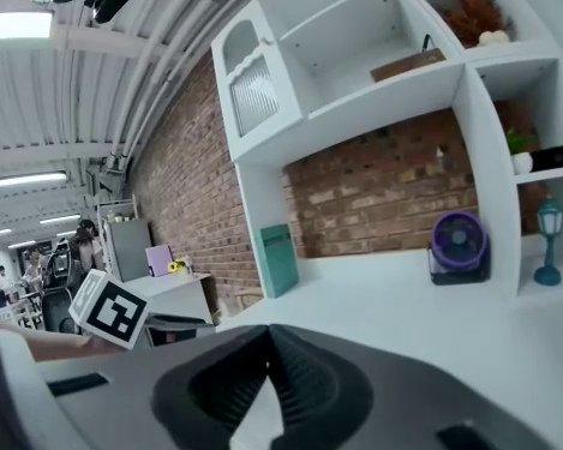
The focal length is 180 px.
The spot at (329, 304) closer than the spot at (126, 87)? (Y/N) Y
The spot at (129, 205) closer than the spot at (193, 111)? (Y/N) N
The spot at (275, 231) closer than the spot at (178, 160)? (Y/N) Y
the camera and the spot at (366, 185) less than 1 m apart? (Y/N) Y
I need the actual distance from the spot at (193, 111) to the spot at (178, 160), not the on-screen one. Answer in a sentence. Measured in 3D, the distance from the spot at (193, 111) to the spot at (178, 160) is 0.47 m.
